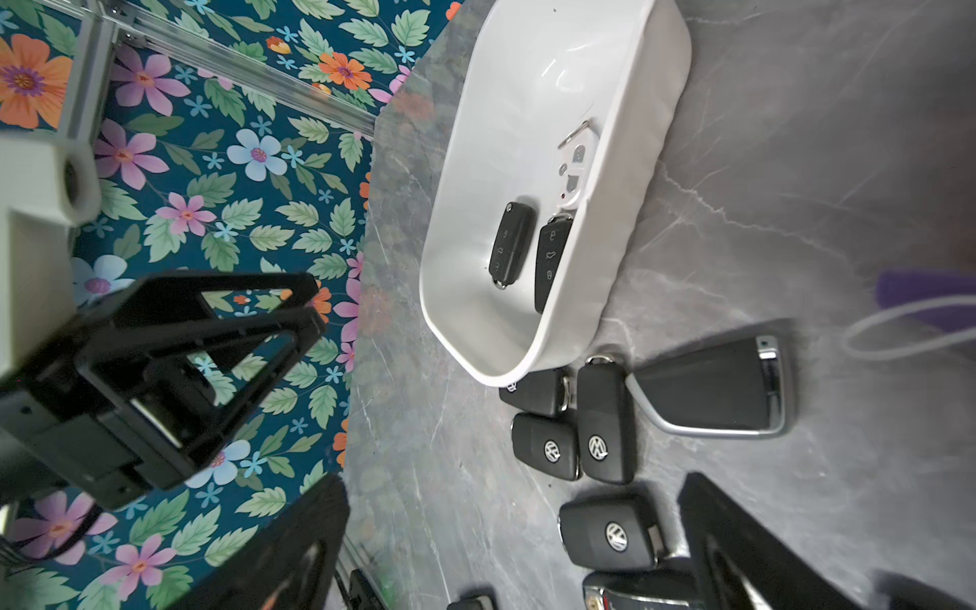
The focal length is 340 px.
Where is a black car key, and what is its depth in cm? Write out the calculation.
Pixel: (544, 439)
Endpoints: (540, 470), (553, 420)
Size in the image = √((553 − 540)² + (470 − 420)²) = 52 px
Actual size ≈ 3.3 cm
Distance = focal length × actual size / size in the image = 340 × 3.3 / 52 = 21.6 cm
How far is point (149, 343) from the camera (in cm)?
12.0
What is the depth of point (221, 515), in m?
0.591
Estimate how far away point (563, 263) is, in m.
0.168
